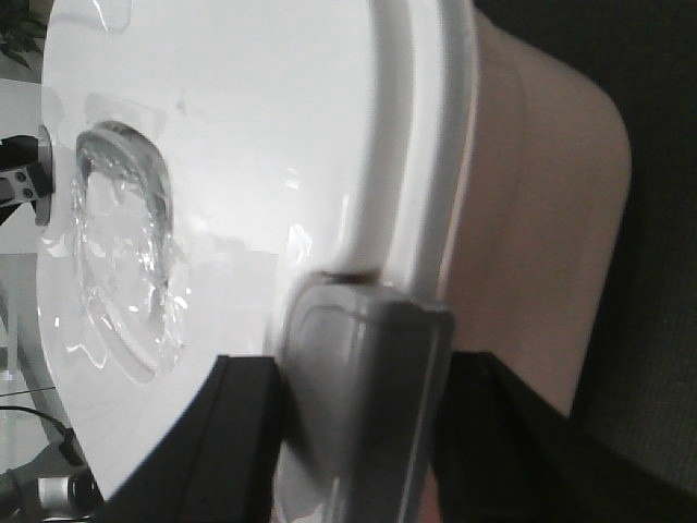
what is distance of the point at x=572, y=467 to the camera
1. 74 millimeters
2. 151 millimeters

1

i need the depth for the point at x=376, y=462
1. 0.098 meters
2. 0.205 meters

1

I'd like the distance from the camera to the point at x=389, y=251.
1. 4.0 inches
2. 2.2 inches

1

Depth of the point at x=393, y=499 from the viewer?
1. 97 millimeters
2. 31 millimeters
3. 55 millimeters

1

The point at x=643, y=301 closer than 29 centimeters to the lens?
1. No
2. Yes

2

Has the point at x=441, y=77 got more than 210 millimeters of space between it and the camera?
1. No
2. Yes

1

